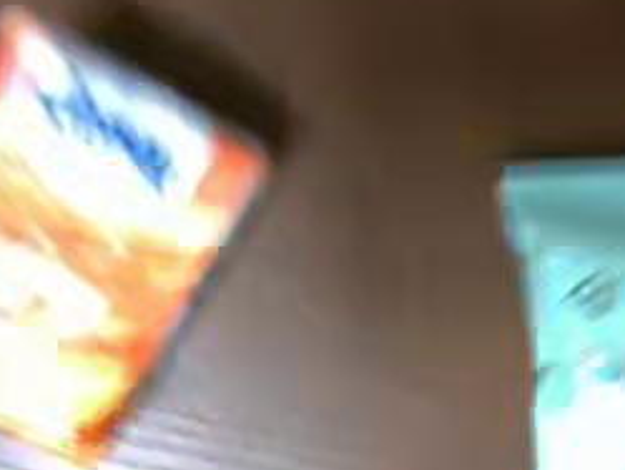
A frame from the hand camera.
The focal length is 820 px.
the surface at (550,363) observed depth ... 17.7 cm
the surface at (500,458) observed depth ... 18.8 cm
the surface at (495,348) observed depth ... 18.6 cm
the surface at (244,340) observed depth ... 18.7 cm
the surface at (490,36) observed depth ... 18.1 cm
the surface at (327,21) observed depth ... 18.2 cm
